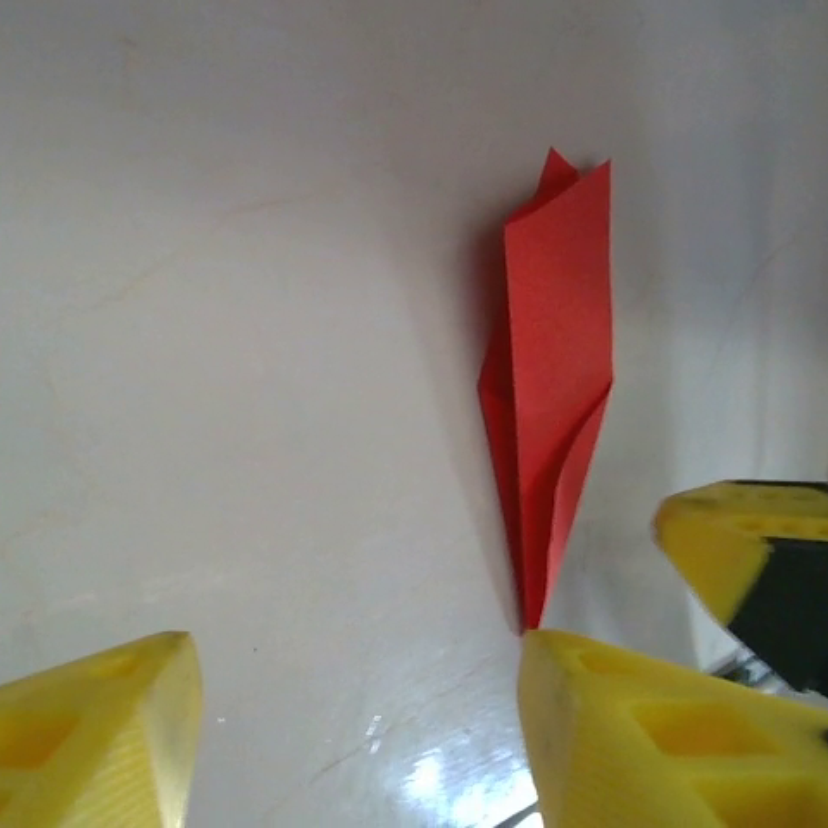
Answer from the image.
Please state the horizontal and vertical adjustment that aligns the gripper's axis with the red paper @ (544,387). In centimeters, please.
Right 7.9 centimeters / down 4.1 centimeters
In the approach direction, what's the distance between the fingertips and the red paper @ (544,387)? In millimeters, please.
Around 191 millimeters
